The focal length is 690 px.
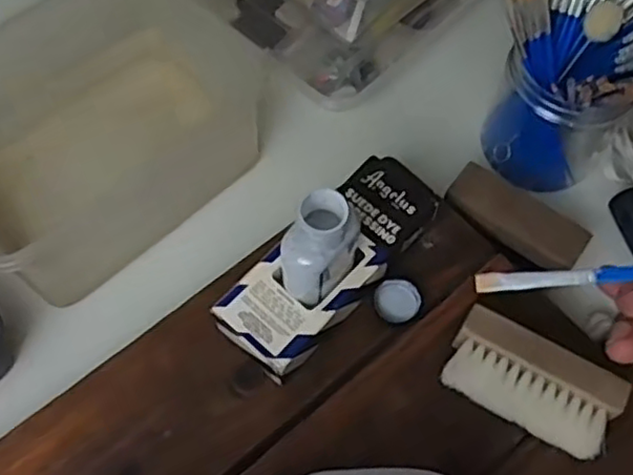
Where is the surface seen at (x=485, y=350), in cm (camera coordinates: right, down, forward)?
(9.6, 6.4, 38.9)

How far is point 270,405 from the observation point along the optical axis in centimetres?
40.4

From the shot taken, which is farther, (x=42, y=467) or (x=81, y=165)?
(x=81, y=165)

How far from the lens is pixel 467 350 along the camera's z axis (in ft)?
1.283

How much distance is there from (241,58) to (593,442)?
0.364 meters

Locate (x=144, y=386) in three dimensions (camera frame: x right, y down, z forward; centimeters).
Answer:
(-10.0, 8.6, 40.0)

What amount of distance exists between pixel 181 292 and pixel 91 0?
0.731ft

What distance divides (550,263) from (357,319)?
0.133 metres

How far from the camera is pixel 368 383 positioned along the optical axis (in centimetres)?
40.8

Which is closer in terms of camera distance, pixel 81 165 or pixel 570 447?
pixel 570 447

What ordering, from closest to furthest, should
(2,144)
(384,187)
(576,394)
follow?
(576,394) → (384,187) → (2,144)

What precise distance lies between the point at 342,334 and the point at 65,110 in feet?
0.876

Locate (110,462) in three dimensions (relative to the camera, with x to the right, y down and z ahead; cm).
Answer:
(-11.5, 12.5, 38.3)

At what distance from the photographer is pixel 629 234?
0.484m

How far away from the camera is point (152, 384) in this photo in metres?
0.401

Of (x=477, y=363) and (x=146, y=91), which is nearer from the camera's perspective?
(x=477, y=363)

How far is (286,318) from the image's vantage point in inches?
15.21

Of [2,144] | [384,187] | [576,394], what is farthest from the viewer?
[2,144]

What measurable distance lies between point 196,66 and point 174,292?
17.5 centimetres

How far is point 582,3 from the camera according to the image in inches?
17.37

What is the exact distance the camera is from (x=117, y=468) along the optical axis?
382 millimetres

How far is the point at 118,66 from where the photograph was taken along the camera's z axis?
522 millimetres

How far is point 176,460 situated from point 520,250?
0.252m
